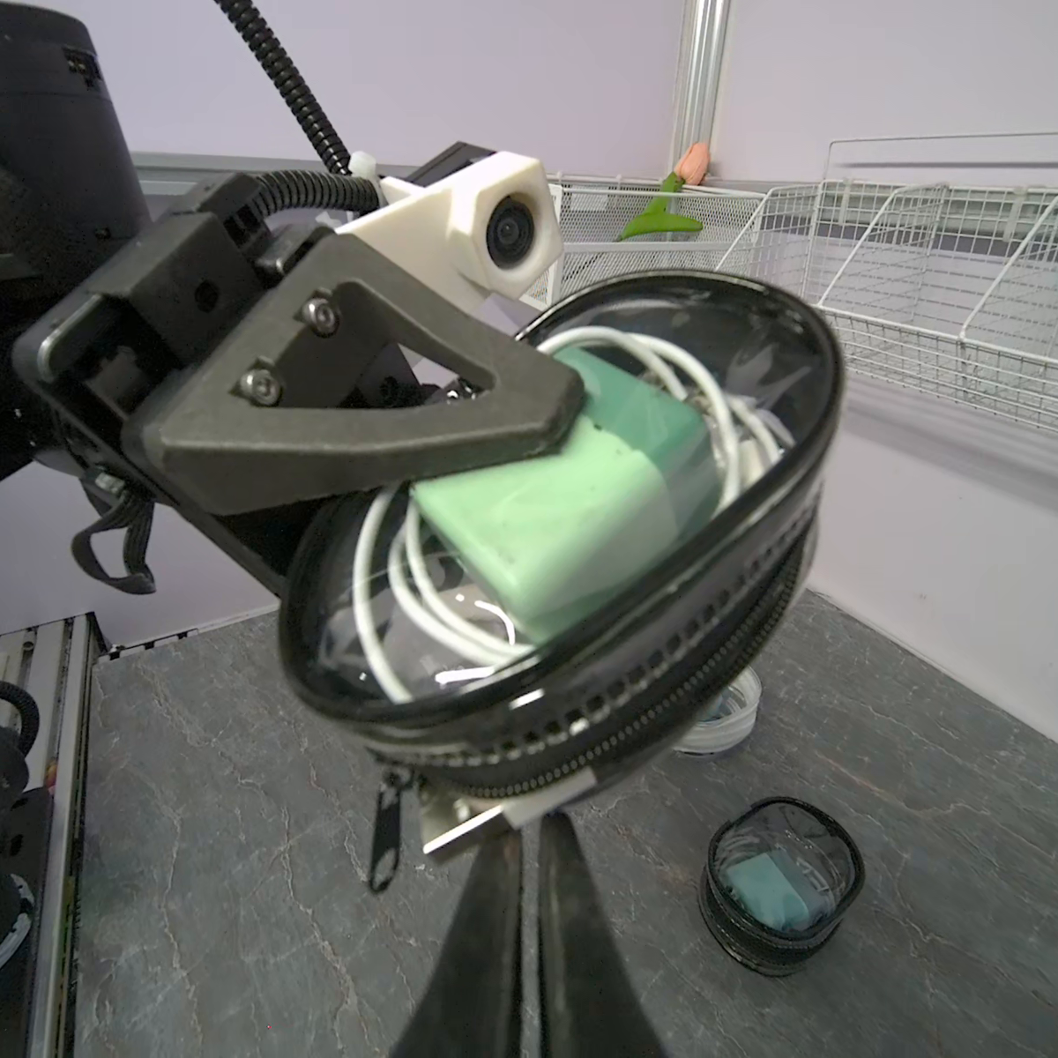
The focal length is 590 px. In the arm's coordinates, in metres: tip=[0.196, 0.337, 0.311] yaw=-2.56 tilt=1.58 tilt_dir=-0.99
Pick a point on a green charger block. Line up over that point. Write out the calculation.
Green charger block: at (556, 526)
Going straight down, the gripper lands at: (526, 852)
Gap right in the picture ≈ 0.004 m
Gap up in the picture ≈ 0.019 m
Picture right, in the arm's axes = (cos(yaw), sin(yaw)) = (cos(-2.56), sin(-2.56)) = (-0.836, -0.549)
Picture up, in the arm's axes = (-sin(yaw), cos(yaw)) = (0.549, -0.836)
Move = gap right · picture right + gap up · picture up = 0.004 · (-0.836, -0.549) + 0.019 · (0.549, -0.836) = (0.007, -0.018) m
Target = tip + move = (0.196, 0.337) + (0.007, -0.018) = (0.203, 0.319) m
Length of the move = √(0.007² + (-0.018)²) = 0.019 m
Already lined up (within 0.02 m)? 0.019 < 0.02, so yes
